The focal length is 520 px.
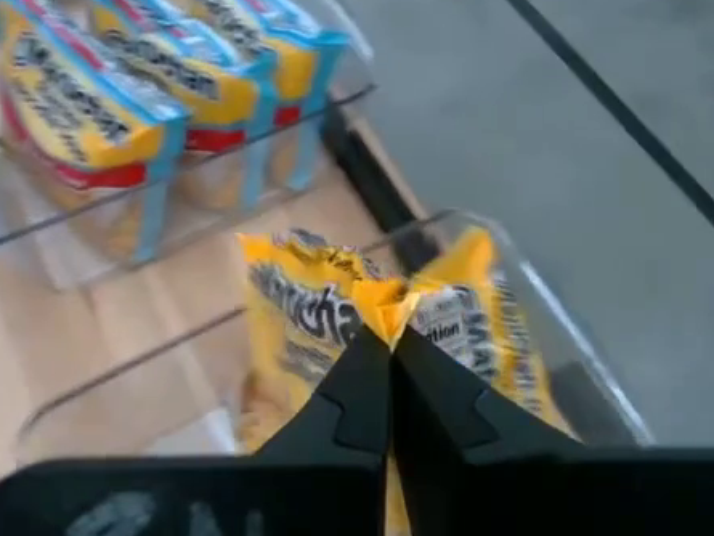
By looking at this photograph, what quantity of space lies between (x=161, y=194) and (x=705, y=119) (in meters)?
1.787

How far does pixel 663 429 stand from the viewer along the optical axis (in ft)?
3.928

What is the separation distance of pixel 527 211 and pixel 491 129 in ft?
0.865

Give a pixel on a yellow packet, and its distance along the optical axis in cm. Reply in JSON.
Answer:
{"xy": [358, 318], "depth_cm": 11.0}

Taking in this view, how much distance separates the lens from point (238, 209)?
35.3cm

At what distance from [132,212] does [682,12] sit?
6.891 ft

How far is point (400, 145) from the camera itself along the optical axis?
55.03 inches

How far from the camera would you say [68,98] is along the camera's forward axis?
0.908ft

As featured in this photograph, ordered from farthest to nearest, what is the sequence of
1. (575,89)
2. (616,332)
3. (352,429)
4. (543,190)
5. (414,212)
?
1. (575,89)
2. (543,190)
3. (616,332)
4. (414,212)
5. (352,429)

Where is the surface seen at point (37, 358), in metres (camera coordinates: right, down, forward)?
(-0.191, 0.054, 0.304)

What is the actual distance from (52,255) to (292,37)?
203mm

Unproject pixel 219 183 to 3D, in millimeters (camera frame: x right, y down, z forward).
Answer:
(-88, -53, 328)

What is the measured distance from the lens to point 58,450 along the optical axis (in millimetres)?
287

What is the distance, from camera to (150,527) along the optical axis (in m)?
0.035

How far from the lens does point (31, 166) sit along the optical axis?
308mm

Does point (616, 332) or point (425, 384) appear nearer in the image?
point (425, 384)

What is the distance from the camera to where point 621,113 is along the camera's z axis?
1566 mm

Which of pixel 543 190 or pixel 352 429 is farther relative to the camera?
pixel 543 190
